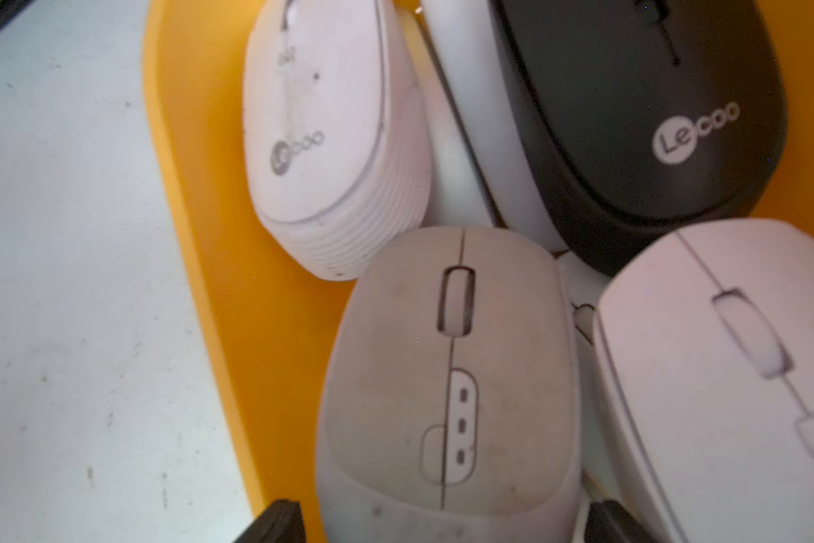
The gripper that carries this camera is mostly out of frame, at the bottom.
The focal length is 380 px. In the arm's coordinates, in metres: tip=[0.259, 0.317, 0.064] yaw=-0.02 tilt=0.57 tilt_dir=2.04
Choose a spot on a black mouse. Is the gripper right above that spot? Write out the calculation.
Black mouse: at (649, 99)
Going straight down, the gripper lands at: (458, 523)
Error right in the picture ≈ 0.045 m
Error up in the picture ≈ 0.098 m
Picture right, in the arm's axes = (cos(yaw), sin(yaw)) = (cos(-0.02), sin(-0.02)) = (1.000, -0.020)
Picture up, in the arm's axes = (-sin(yaw), cos(yaw)) = (0.020, 1.000)
Move = error right × picture right + error up × picture up = 0.045 × (1.000, -0.020) + 0.098 × (0.020, 1.000) = (0.047, 0.097) m
Goal = tip + move = (0.259, 0.317) + (0.047, 0.097) = (0.306, 0.414) m
Distance to move = √(0.047² + 0.097²) = 0.108 m
Lined up (within 0.02 m)? 0.108 ≥ 0.02, so no
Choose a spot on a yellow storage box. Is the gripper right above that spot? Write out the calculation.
Yellow storage box: at (203, 262)
Going straight down, the gripper lands at: (458, 523)
Error right in the picture ≈ -0.078 m
Error up in the picture ≈ 0.063 m
Picture right, in the arm's axes = (cos(yaw), sin(yaw)) = (cos(-0.02), sin(-0.02)) = (1.000, -0.020)
Picture up, in the arm's axes = (-sin(yaw), cos(yaw)) = (0.020, 1.000)
Move = error right × picture right + error up × picture up = -0.078 × (1.000, -0.020) + 0.063 × (0.020, 1.000) = (-0.077, 0.065) m
Goal = tip + move = (0.259, 0.317) + (-0.077, 0.065) = (0.182, 0.382) m
Distance to move = √((-0.077)² + 0.065²) = 0.101 m
Lined up (within 0.02 m)? 0.101 ≥ 0.02, so no
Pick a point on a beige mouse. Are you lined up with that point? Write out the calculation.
Beige mouse: at (450, 409)
Going straight down, the gripper lands at: (458, 523)
Error right in the picture ≈ 0.000 m
Error up in the picture ≈ 0.028 m
Picture right, in the arm's axes = (cos(yaw), sin(yaw)) = (cos(-0.02), sin(-0.02)) = (1.000, -0.020)
Picture up, in the arm's axes = (-sin(yaw), cos(yaw)) = (0.020, 1.000)
Move = error right × picture right + error up × picture up = 0.000 × (1.000, -0.020) + 0.028 × (0.020, 1.000) = (0.001, 0.028) m
Goal = tip + move = (0.259, 0.317) + (0.001, 0.028) = (0.260, 0.345) m
Distance to move = √(0.001² + 0.028²) = 0.028 m
Lined up (within 0.02 m)? 0.028 ≥ 0.02, so no
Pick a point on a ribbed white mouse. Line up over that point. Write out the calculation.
Ribbed white mouse: at (327, 122)
Going straight down, the gripper lands at: (458, 523)
Error right in the picture ≈ -0.043 m
Error up in the picture ≈ 0.102 m
Picture right, in the arm's axes = (cos(yaw), sin(yaw)) = (cos(-0.02), sin(-0.02)) = (1.000, -0.020)
Picture up, in the arm's axes = (-sin(yaw), cos(yaw)) = (0.020, 1.000)
Move = error right × picture right + error up × picture up = -0.043 × (1.000, -0.020) + 0.102 × (0.020, 1.000) = (-0.041, 0.103) m
Goal = tip + move = (0.259, 0.317) + (-0.041, 0.103) = (0.218, 0.420) m
Distance to move = √((-0.041)² + 0.103²) = 0.111 m
Lined up before the move (within 0.02 m)? 0.111 ≥ 0.02, so no
